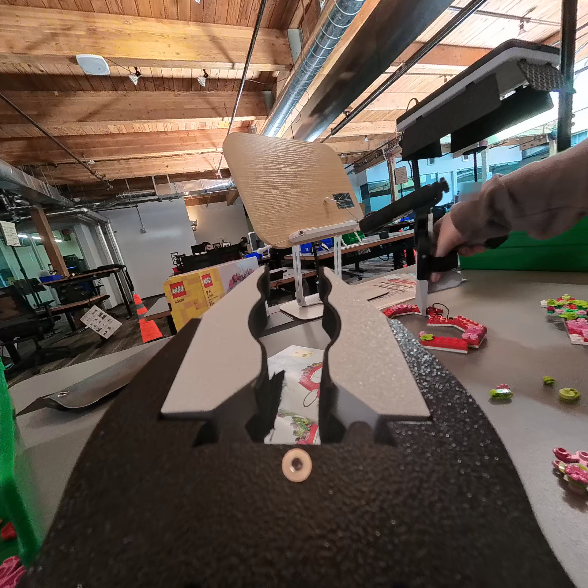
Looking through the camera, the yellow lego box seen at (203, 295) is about 38.5 cm away.
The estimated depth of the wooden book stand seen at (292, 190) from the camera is 51.7 cm.
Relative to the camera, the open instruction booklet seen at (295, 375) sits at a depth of 28.8 cm.
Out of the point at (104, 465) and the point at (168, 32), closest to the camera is the point at (104, 465).
